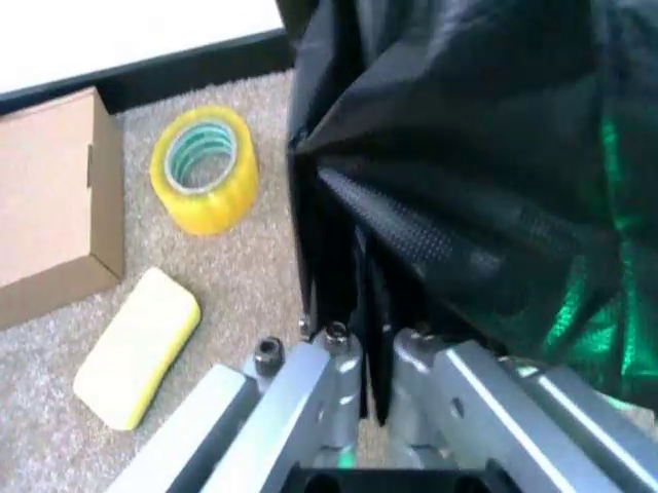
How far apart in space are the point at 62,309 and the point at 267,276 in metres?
0.24

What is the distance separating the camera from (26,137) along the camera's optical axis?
1.270 feet

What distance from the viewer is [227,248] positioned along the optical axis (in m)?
0.40

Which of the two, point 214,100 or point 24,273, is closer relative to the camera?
point 24,273

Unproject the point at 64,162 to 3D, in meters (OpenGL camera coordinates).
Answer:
(-0.299, 0.074, -0.372)

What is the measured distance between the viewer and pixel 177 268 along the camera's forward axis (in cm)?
38.9

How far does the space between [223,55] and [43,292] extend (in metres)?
0.30

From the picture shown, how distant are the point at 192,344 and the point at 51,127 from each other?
264 millimetres

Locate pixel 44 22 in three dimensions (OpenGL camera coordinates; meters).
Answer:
(-0.317, 0.191, -0.368)

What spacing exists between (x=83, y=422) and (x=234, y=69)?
1.222 ft

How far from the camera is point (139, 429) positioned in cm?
32.5

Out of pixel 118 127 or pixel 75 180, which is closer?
pixel 75 180

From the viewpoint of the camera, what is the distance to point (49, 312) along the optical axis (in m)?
0.37

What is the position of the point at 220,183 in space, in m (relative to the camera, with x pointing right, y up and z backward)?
(-0.123, 0.057, -0.380)

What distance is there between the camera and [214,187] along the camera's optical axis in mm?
378

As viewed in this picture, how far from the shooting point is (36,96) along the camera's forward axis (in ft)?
1.39

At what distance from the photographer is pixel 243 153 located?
394 millimetres

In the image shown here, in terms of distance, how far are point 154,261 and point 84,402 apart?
129 mm

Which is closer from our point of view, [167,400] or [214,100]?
[167,400]

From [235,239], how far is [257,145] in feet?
0.36

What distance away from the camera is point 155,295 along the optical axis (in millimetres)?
351
